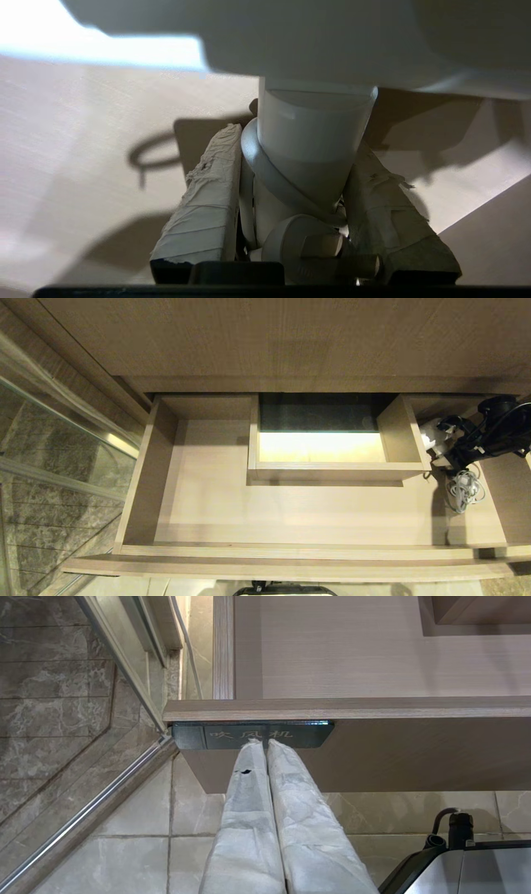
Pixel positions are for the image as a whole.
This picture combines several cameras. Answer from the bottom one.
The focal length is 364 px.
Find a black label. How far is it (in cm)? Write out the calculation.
Pixel: (215, 734)
Edge pixels: (173, 736), (331, 733)
Size in the image = √((331 − 173)² + (736 − 733)²) = 158 px
Physical size ≈ 9.5 cm
Depth = focal length × physical size / size in the image = 364 × 9.5 / 158 = 21.9 cm
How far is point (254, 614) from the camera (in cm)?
44.3
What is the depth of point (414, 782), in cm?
34.0
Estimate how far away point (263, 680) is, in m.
0.42
